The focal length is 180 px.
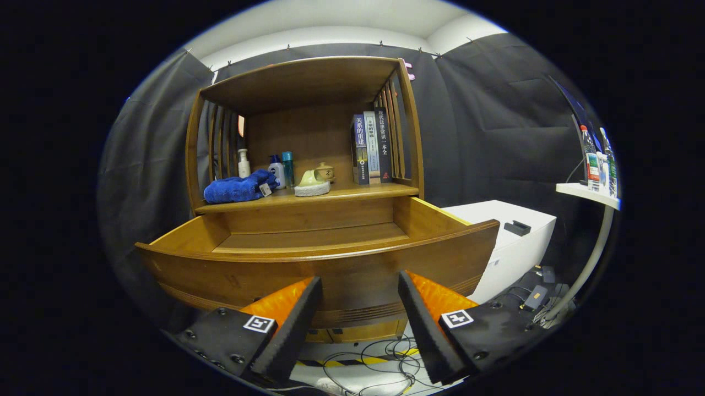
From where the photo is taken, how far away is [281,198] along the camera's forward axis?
400 mm

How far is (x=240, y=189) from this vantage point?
0.37 meters

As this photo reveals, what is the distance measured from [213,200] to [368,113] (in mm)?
529

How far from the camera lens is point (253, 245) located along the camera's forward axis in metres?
0.39

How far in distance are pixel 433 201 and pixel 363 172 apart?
0.79m

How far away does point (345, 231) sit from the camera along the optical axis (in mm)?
454

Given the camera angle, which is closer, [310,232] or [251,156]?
[310,232]

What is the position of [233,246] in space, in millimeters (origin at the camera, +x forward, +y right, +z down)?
(377, -322, 123)

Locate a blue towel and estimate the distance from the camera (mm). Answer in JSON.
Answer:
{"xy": [238, 188], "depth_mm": 366}

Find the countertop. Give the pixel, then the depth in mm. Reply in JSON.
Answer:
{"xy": [352, 193], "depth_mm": 375}

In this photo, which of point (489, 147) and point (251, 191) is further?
point (489, 147)

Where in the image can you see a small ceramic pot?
(325, 171)

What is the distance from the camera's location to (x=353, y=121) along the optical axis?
52.1 cm

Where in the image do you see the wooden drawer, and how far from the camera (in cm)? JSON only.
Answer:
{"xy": [330, 264], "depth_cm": 13.1}

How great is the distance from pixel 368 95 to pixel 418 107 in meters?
0.63

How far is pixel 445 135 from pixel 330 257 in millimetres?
1269

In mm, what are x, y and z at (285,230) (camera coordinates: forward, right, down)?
(463, -198, 80)

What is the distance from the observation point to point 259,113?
584 mm

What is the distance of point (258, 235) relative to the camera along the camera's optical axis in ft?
1.47

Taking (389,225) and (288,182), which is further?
(288,182)

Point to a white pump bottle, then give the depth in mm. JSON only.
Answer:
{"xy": [243, 163], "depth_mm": 559}

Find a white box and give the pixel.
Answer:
[512, 236]

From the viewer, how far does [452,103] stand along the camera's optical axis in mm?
1013
